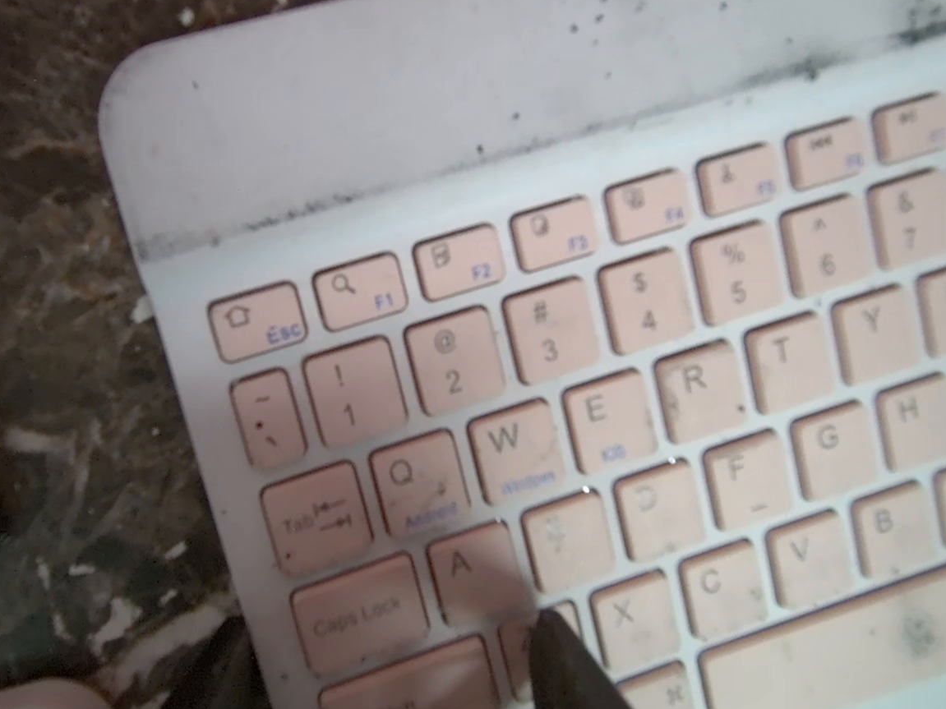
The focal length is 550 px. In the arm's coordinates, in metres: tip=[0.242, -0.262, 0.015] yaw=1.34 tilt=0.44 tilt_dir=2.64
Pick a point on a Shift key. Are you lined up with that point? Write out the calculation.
Shift key: at (426, 701)
Where the gripper would land: (391, 643)
Error right in the image ≈ 0.005 m
Error up in the image ≈ -0.006 m
Image right, in the arm's axes = (cos(yaw), sin(yaw)) = (cos(1.34), sin(1.34)) = (0.229, 0.973)
Image up, in the arm's axes = (-sin(yaw), cos(yaw)) = (-0.973, 0.229)
Move = error right · image right + error up · image up = 0.005 · (0.229, 0.973) + (-0.006) · (-0.973, 0.229) = (0.007, 0.003) m
Goal = tip + move = (0.242, -0.262) + (0.007, 0.003) = (0.249, -0.259) m
Length of the move = √(0.007² + 0.003²) = 0.008 m
Lined up (within 0.02 m)? 0.008 < 0.02, so yes
